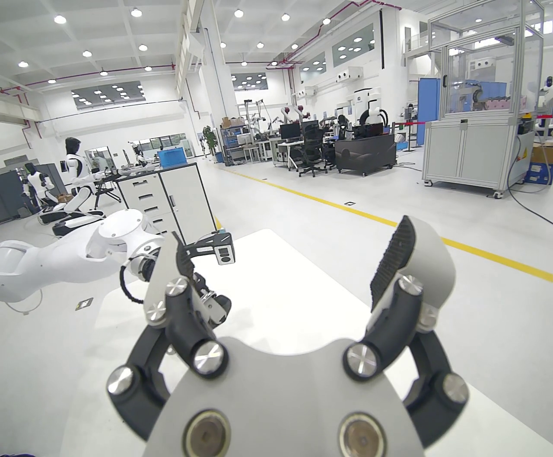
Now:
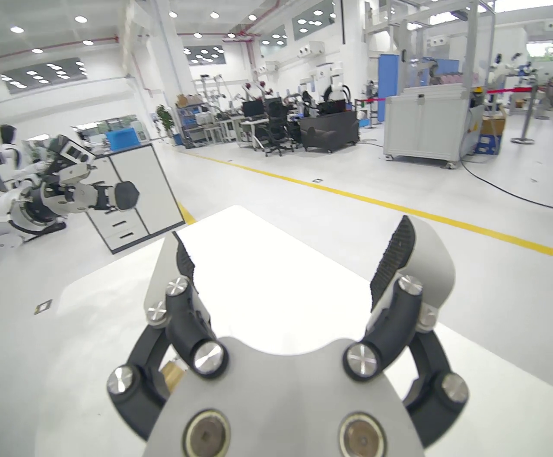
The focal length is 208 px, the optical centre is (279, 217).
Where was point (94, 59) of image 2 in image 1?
[153, 83]
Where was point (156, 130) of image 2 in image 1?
[201, 148]
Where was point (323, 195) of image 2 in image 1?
[355, 219]
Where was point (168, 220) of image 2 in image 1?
[202, 232]
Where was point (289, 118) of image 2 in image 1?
[325, 140]
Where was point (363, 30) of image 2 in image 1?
[403, 54]
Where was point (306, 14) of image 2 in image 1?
[346, 42]
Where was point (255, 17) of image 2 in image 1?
[297, 46]
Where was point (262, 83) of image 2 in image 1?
[300, 107]
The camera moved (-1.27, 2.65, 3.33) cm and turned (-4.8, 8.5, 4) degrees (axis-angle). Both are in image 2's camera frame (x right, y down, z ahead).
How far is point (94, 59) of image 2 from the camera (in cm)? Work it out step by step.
In image 1: (153, 83)
Lens distortion: too large to triangulate
Estimated depth: about 561.9 cm
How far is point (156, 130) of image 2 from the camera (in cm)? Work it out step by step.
In image 1: (201, 148)
Lens distortion: small
Without the rotation = (201, 148) rotated by (4.8, -8.5, -4) degrees = (154, 129)
Shift in x = 154 - 156 = -2 px, too small to triangulate
Estimated depth: about 686.7 cm
